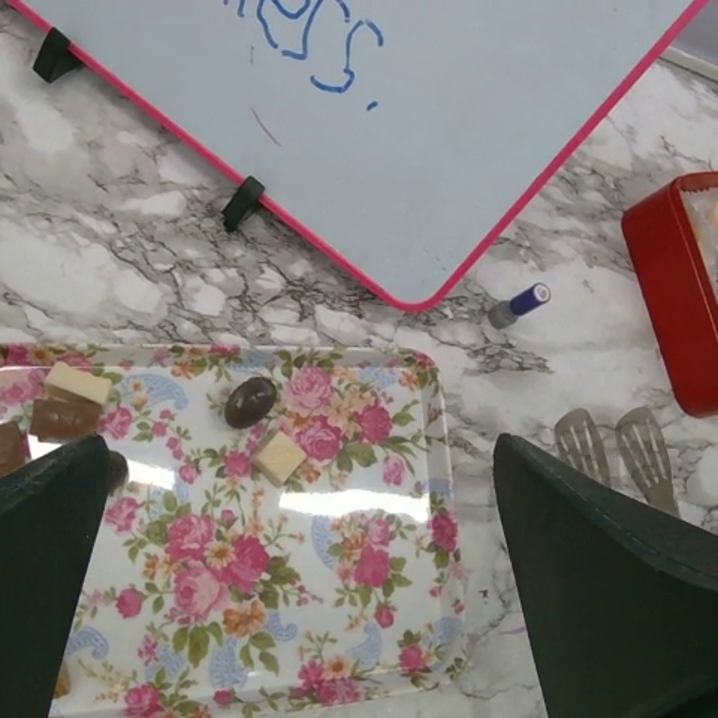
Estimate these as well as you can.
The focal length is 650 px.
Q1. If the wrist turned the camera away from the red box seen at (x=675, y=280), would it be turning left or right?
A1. left

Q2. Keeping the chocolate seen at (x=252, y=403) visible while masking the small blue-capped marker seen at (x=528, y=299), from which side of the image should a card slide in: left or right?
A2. right

